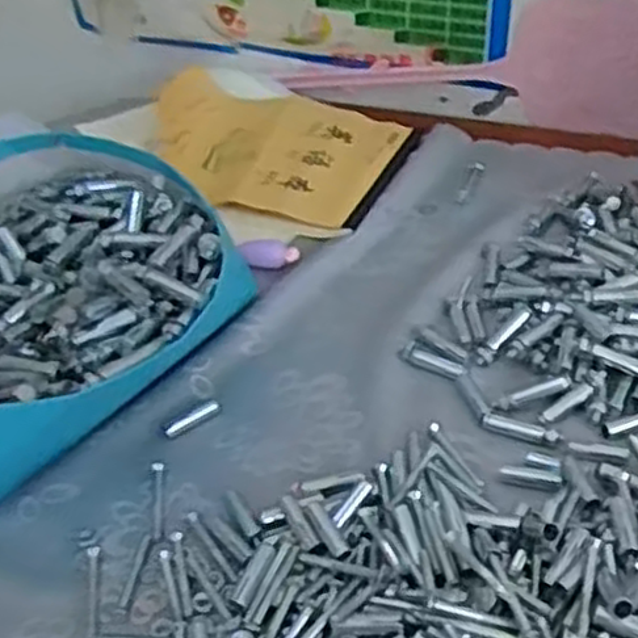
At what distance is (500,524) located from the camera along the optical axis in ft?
1.693

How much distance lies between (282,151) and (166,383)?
290 millimetres

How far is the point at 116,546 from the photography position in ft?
1.798

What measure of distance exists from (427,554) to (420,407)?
128 millimetres

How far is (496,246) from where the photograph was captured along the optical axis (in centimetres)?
73.0

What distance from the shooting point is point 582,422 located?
58.1 centimetres

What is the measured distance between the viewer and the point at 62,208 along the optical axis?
0.696 m

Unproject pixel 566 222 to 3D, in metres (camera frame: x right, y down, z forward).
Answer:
(0.215, -0.083, 0.763)

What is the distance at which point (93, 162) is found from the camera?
737 mm

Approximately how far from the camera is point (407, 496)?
21.14 inches

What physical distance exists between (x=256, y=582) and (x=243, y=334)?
223 millimetres

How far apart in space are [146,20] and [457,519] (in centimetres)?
67.3

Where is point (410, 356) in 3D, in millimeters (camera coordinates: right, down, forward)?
(67, 28, 645)

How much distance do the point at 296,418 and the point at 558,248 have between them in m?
0.262

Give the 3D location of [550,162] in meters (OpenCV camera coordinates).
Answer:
(0.215, -0.143, 0.818)

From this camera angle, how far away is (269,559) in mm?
514

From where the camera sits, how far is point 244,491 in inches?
22.56

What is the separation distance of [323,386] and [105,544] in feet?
0.592
